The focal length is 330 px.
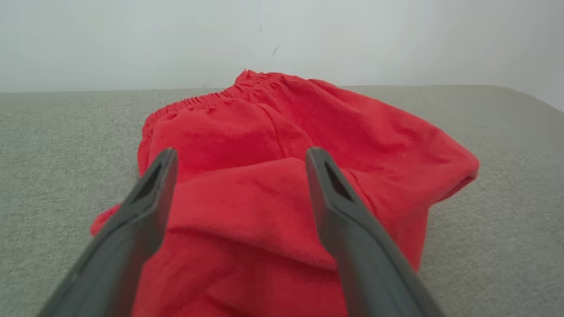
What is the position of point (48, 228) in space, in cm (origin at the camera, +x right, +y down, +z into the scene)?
(-13.4, 4.1, 16.7)

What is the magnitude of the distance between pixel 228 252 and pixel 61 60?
44.1 centimetres

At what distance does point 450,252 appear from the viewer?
0.231 meters

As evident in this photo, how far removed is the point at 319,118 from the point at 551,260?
19.8cm

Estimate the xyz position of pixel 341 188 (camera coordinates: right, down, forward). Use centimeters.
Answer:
(1.6, 0.8, 9.0)

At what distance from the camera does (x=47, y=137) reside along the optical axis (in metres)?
0.228

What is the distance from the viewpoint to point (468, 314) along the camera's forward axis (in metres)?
0.196

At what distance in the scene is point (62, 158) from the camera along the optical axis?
0.701 ft

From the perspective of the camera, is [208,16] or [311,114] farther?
[208,16]

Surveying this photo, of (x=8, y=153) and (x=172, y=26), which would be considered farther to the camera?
(x=172, y=26)

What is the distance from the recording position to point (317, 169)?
0.096 meters

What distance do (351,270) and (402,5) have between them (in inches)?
24.12

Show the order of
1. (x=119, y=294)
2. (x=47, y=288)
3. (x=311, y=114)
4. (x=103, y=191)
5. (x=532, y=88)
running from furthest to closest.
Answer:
(x=532, y=88) > (x=311, y=114) > (x=103, y=191) > (x=47, y=288) > (x=119, y=294)

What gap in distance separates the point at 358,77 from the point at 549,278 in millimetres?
463

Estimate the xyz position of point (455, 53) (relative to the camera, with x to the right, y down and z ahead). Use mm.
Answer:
(348, -213, 682)

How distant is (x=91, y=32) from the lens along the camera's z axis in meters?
0.411

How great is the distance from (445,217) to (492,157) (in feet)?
0.492

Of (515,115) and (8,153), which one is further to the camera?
(515,115)

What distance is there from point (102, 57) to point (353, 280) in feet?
1.604

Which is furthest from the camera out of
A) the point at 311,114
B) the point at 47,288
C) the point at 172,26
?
the point at 172,26

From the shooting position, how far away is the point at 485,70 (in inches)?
29.09

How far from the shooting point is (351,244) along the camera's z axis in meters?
0.077

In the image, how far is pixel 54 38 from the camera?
15.57 inches
